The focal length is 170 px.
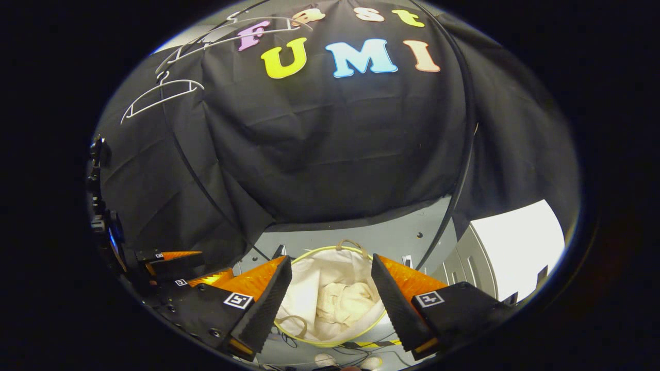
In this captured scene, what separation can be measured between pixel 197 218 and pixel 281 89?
93.3 centimetres

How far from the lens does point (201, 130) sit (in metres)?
0.727

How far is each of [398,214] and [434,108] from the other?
85.2cm

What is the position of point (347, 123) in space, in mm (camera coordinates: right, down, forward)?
(78, -375, 766)

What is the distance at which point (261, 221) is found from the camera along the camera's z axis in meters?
1.169

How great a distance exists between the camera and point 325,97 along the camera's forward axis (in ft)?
2.290

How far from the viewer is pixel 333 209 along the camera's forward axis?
1.132 m

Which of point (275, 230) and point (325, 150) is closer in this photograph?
point (325, 150)

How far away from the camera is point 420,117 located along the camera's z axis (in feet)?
2.349

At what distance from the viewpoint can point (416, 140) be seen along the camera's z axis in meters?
0.801

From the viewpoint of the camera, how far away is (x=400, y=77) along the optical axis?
23.50 inches

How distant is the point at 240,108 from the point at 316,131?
1.577 feet

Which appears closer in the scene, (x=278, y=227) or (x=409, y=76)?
(x=409, y=76)

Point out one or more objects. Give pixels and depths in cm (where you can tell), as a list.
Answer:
- grey floor (392, 234): 106.8 cm
- laundry hamper (330, 251)
- bare hangers (160, 95)

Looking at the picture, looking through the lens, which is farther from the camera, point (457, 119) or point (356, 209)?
point (356, 209)

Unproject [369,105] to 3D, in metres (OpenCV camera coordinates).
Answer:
(0.190, -0.472, 0.705)

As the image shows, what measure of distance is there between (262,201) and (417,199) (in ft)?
3.587

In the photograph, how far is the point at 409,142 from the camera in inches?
32.02
